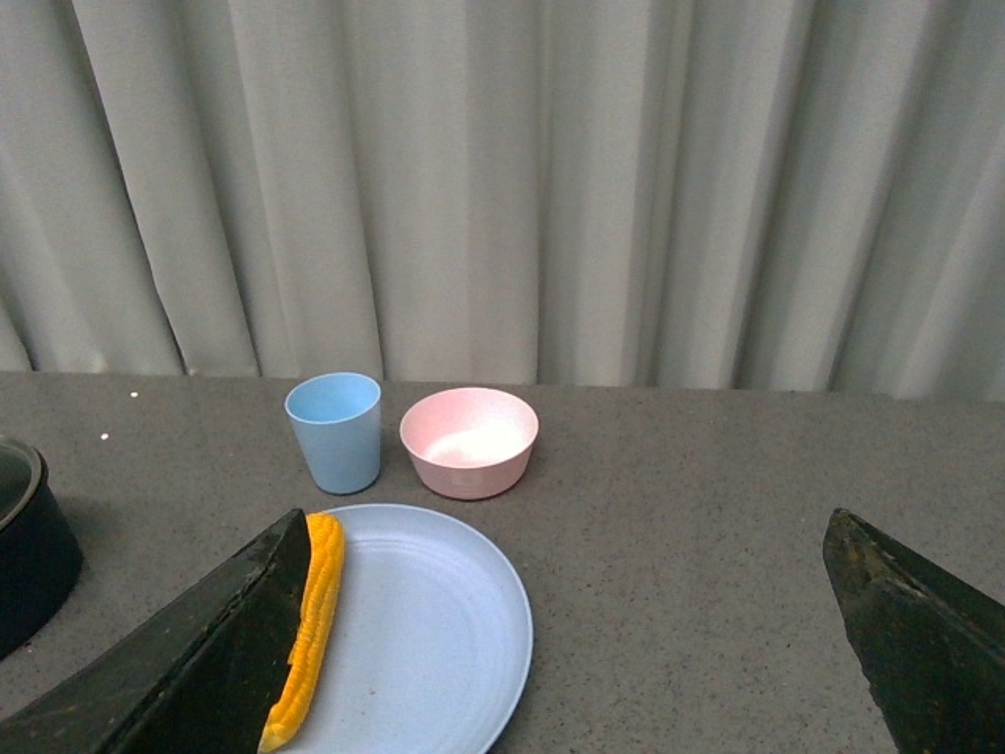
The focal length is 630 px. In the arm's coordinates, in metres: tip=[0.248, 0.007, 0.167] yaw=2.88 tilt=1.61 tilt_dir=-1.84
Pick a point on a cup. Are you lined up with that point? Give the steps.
Cup: pixel (339, 423)
Going straight down, the gripper lands: below the picture
Offset right in the picture ≈ -0.140 m
Offset up in the picture ≈ 0.336 m
Picture right, in the arm's axes = (cos(yaw), sin(yaw)) = (cos(2.88), sin(2.88)) = (-0.966, 0.259)
Picture up, in the arm's axes = (-sin(yaw), cos(yaw)) = (-0.259, -0.966)
Move = offset right × picture right + offset up × picture up = -0.140 × (-0.966, 0.259) + 0.336 × (-0.259, -0.966) = (0.048, -0.361) m
Goal = tip + move = (0.248, 0.007) + (0.048, -0.361) = (0.296, -0.354) m
Distance to move = √(0.048² + (-0.361)²) = 0.364 m
Lined up (within 0.02 m)? 0.364 ≥ 0.02, so no
